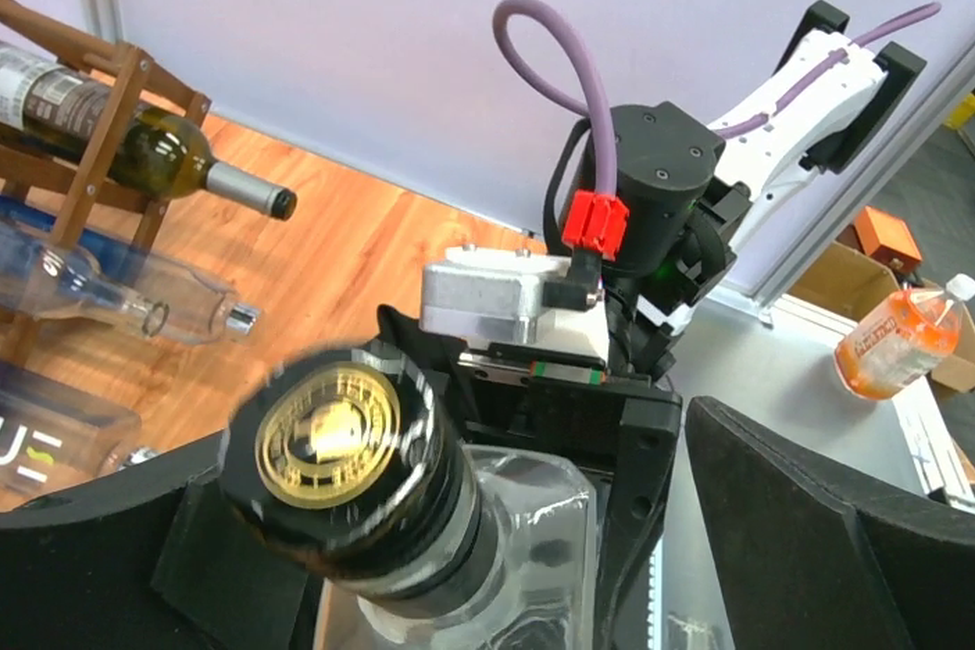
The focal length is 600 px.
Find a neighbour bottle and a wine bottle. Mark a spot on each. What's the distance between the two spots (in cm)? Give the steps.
Neighbour bottle: pixel (40, 278), depth: about 40.1 cm
Wine bottle: pixel (13, 427), depth: about 38.3 cm
Offset in the image plane: about 9.8 cm
Depth offset = 40.1 - 38.3 = 1.8 cm
Total distance = sqrt(offset in the image plane^2 + depth offset^2) = sqrt(9.8^2 + 1.8^2) = 10.0 cm
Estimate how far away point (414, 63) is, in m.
0.790
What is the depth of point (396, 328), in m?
0.574
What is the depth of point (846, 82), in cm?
40.5
